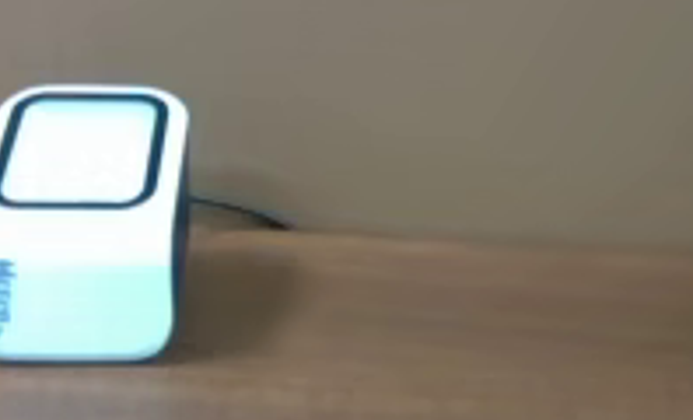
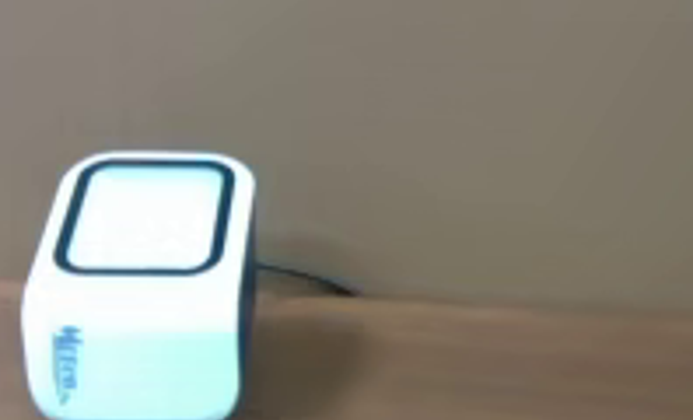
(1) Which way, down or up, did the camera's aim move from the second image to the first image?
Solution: down
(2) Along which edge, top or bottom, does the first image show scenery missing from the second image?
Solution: bottom
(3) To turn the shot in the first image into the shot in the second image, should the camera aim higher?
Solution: yes
